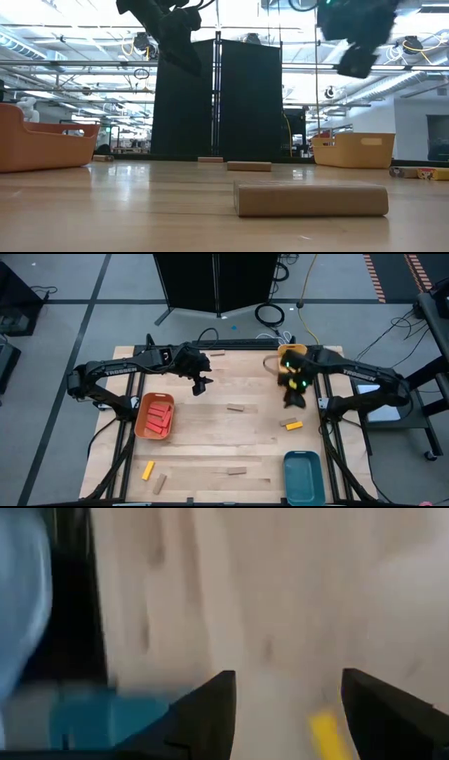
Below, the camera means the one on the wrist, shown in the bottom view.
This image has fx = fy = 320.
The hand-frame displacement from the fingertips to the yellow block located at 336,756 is 54 millimetres to the right, 138 millimetres down and 118 millimetres forward.
